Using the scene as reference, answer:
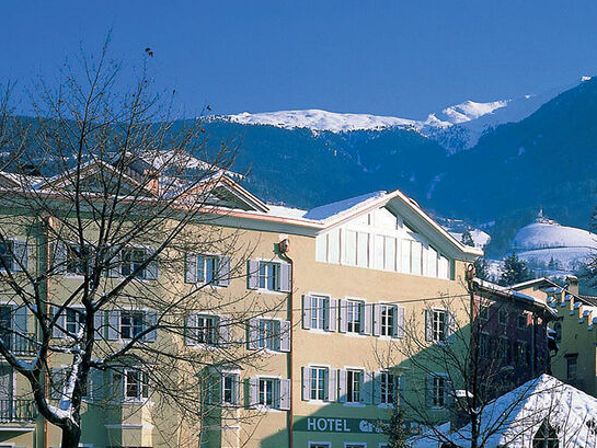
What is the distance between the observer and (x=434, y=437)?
132ft

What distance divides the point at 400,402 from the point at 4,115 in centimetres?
3291

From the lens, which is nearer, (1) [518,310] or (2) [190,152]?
(2) [190,152]

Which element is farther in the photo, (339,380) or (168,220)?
(339,380)

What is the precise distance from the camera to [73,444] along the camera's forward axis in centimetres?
2783

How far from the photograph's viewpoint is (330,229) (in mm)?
60831

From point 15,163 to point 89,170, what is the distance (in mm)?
1684

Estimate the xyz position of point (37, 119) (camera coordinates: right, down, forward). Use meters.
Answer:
(-6.08, -2.43, 32.14)

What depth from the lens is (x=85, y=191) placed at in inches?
1335

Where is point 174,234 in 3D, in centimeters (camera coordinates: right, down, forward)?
(-272, 24, 3027)

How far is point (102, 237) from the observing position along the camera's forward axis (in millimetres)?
28818

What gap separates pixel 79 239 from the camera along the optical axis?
29.0m

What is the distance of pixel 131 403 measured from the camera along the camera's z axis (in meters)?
53.0

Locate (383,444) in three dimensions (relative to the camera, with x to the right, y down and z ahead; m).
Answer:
(3.77, 9.71, 61.01)

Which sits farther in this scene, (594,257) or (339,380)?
(339,380)

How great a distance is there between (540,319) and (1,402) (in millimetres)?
36250

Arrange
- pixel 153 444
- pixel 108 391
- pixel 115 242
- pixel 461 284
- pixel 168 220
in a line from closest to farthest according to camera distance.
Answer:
pixel 115 242, pixel 168 220, pixel 108 391, pixel 153 444, pixel 461 284

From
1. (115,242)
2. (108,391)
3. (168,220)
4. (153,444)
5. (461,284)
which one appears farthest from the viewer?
(461,284)

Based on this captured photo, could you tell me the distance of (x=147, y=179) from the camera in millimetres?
31088

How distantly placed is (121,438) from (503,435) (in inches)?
741

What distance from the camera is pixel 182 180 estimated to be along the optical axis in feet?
109

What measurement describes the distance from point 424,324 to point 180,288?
13.4 metres

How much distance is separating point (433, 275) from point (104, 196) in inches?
1431
